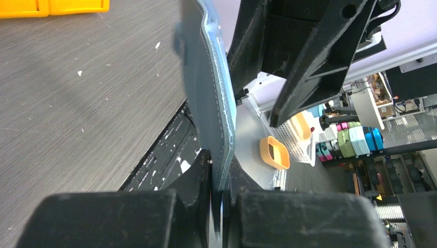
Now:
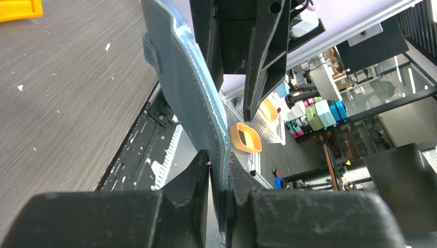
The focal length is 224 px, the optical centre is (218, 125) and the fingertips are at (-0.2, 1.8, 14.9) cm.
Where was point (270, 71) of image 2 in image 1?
[322, 85]
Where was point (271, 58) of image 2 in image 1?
[326, 69]
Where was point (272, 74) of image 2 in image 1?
[323, 89]
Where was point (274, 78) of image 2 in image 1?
[323, 94]
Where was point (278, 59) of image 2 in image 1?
[336, 72]
